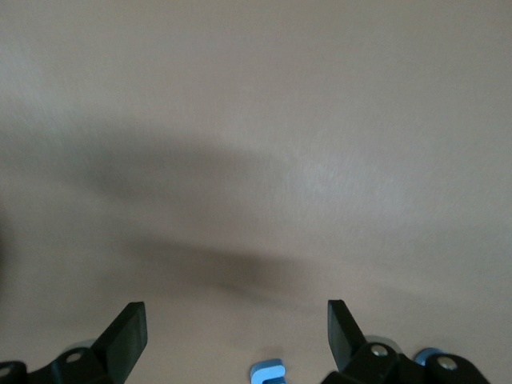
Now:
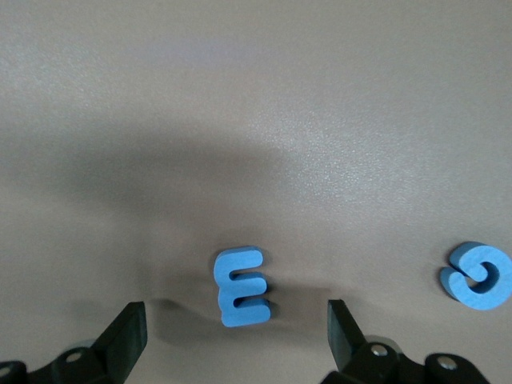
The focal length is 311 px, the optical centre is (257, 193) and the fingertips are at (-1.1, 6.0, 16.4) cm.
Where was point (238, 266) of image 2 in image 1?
[268, 377]
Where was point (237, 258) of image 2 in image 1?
[267, 371]
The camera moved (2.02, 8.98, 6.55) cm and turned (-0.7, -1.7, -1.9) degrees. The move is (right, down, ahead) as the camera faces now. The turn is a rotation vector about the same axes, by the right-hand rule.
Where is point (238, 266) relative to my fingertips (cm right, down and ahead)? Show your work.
Same point in image 1: (268, 377)
Lens distortion: small
Without the rotation = (268, 377) rotated by (0.7, 1.7, 1.9) degrees = (271, 373)
Parallax in y = 373 - 266 = 107 px
Pixels from centre = 373 - 193 = 180 px
Depth = (focal length · move down - pixels from centre · move ahead) / parallax = (311 · 8.98 - 180 · 6.55) / 107 = (2792.78 - 1179) / 107 = 1613.78 / 107 = 15.1 cm
Right of the camera = (x - centre x) · depth / focal length = (238 - 257) · 15.1 / 311 = -0.9 cm
Down from the camera = (y - centre y) · depth / focal length = (266 - 193) · 15.1 / 311 = 3.5 cm
From the fingertips = (right, down, depth) - fingertips = (-0.9, 3.5, 15.1) - (-1.1, 6.0, 16.4) = (0.2, -2.5, -1.3) cm
If I closed now, would that point be between the fingertips? no
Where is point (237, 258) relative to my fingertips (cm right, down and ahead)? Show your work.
Same point in image 1: (267, 371)
Lens distortion: small
Without the rotation = (267, 371) rotated by (0.7, 1.7, 1.9) degrees = (270, 367)
Parallax in y = 367 - 258 = 109 px
Pixels from centre = 367 - 193 = 174 px
Depth = (focal length · move down - pixels from centre · move ahead) / parallax = (311 · 8.98 - 174 · 6.55) / 109 = (2792.78 - 1139.7) / 109 = 1653.08 / 109 = 15.2 cm
Right of the camera = (x - centre x) · depth / focal length = (237 - 257) · 15.2 / 311 = -1.0 cm
Down from the camera = (y - centre y) · depth / focal length = (258 - 193) · 15.2 / 311 = 3.2 cm
From the fingertips = (right, down, depth) - fingertips = (-1.0, 3.2, 15.2) - (-1.1, 6.0, 16.4) = (0.1, -2.8, -1.2) cm
If I closed now, would that point be between the fingertips? no
